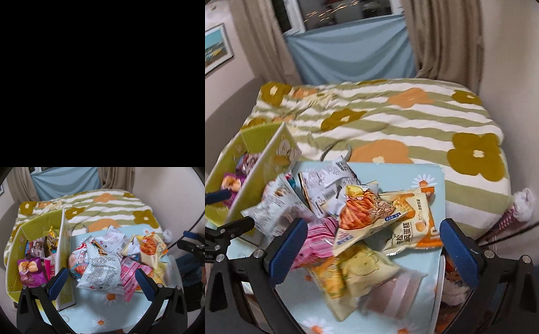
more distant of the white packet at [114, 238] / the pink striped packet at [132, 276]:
white packet
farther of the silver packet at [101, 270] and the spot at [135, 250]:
spot at [135, 250]
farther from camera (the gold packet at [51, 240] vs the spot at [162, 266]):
gold packet at [51, 240]
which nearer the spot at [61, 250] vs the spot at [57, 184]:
spot at [61, 250]
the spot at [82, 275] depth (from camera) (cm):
18
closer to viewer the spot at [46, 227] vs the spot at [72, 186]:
spot at [46, 227]
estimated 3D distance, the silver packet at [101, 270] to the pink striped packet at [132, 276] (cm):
9
